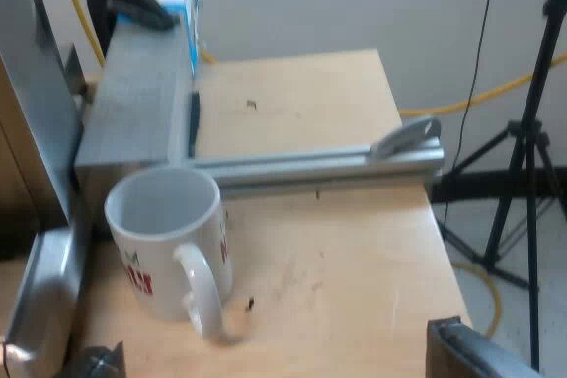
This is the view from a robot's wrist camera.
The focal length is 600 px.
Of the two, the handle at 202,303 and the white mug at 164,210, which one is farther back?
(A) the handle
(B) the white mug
B
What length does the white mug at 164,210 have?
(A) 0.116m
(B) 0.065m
A
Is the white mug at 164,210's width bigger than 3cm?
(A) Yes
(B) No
A
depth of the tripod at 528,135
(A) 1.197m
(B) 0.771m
A
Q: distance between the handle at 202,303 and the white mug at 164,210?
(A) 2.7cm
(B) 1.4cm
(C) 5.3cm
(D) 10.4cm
D
